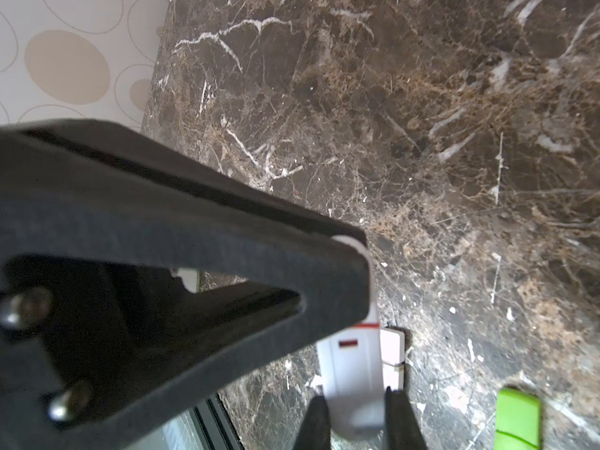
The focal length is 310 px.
### How far into the scene is the white usb drive located at (350, 379), counting from the camera?
a: 8.9 cm
b: 15.4 cm
c: 5.2 cm
a

### How far from the surface at (54, 443) is the white usb drive located at (350, 379)?
a: 3.8 cm
b: 6.5 cm
b

### Range to the surface at (11, 301)?
a: 3.2 cm
b: 1.7 cm
c: 0.9 cm
d: 6.2 cm
d

### Quick one: the surface at (289, 134) or the surface at (54, 443), which is farther out from the camera?
a: the surface at (54, 443)
b: the surface at (289, 134)
b

